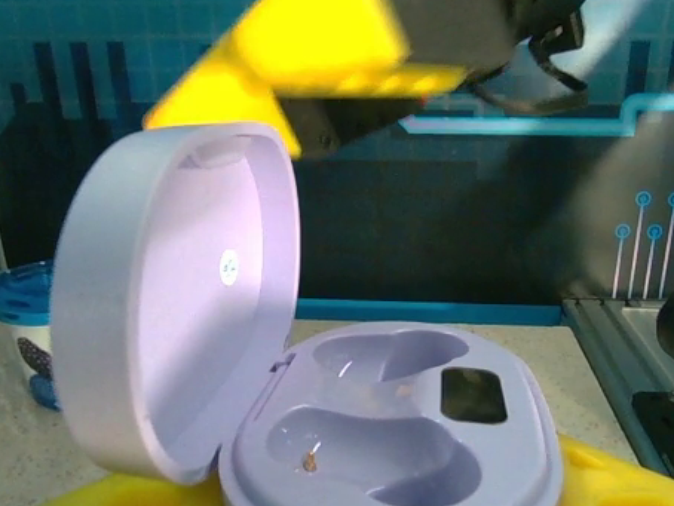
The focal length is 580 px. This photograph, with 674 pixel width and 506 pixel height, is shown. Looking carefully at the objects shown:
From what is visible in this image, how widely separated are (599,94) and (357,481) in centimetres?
63.5

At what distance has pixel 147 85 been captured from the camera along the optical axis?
0.674 m

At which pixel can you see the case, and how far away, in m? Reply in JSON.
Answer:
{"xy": [386, 481], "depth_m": 0.065}

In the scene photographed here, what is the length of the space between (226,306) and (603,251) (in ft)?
2.161

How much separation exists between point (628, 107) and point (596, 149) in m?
0.054

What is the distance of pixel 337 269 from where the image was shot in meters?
0.713

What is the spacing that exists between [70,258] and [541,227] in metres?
0.660

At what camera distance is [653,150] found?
0.609 metres

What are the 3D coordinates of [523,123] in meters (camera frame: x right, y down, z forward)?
(0.206, -0.143, 0.623)

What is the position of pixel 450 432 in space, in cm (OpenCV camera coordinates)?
(1.3, 2.0, 6.3)

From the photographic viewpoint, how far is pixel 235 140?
7.6 cm

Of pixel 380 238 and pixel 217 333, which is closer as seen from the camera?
pixel 217 333

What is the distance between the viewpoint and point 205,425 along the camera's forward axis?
0.228 ft

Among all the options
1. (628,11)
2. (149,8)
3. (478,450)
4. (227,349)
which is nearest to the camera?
(478,450)

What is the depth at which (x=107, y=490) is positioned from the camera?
2.75 inches

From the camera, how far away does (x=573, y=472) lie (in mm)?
68

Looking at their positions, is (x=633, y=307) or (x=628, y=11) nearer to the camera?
(x=628, y=11)

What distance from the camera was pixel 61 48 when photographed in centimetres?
67.4
